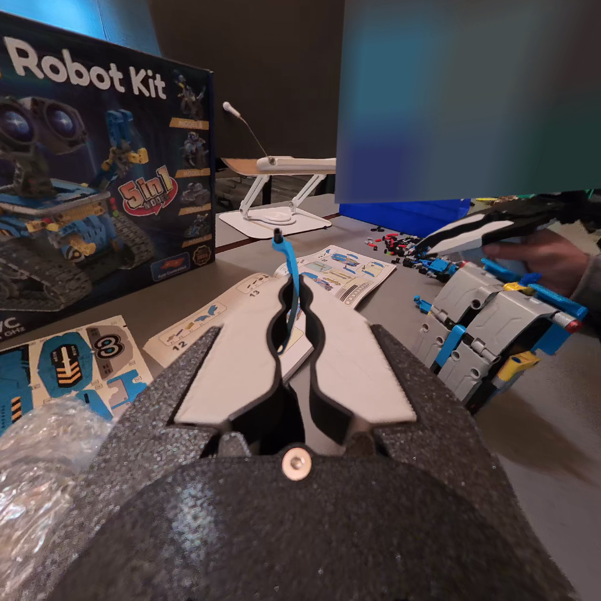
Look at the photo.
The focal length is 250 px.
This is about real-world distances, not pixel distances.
The distance separating the spot at pixel (118, 206) and the spot at pixel (290, 62) is roughly 36.8cm.
The spot at pixel (48, 130) has a depth from the camera of 18.5cm.
In camera coordinates, the spot at pixel (57, 353) has a depth of 21.8cm.
